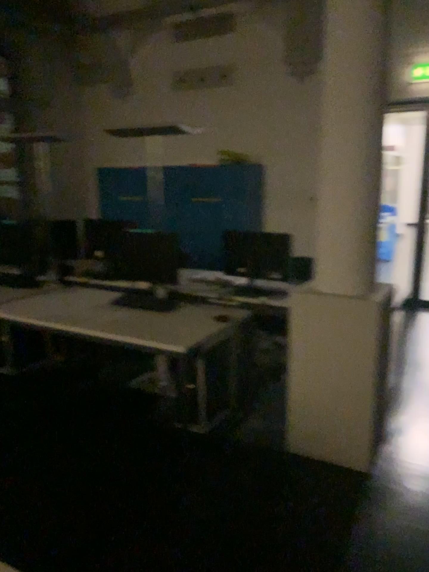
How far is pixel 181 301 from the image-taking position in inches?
133

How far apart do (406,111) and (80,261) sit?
10.2 feet

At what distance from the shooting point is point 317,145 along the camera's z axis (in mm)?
2486

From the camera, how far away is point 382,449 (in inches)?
107

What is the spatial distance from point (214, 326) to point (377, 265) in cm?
97

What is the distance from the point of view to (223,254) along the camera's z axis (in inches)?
143

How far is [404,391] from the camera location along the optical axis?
243cm

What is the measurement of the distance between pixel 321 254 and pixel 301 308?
1.01 ft

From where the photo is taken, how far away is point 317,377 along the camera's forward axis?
2.65 meters

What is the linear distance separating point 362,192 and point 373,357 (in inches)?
33.8

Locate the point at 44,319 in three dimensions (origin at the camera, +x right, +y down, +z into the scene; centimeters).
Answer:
(-105, 25, 299)

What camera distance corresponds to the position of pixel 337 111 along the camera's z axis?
7.95 feet

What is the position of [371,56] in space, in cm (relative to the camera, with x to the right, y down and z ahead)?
(77, -109, 235)

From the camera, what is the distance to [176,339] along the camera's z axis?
261cm

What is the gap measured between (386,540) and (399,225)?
1455mm

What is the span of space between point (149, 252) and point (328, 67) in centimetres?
157

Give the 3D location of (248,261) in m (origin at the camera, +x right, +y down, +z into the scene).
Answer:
(0.25, -0.13, 3.53)

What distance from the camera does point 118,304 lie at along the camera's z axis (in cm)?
326
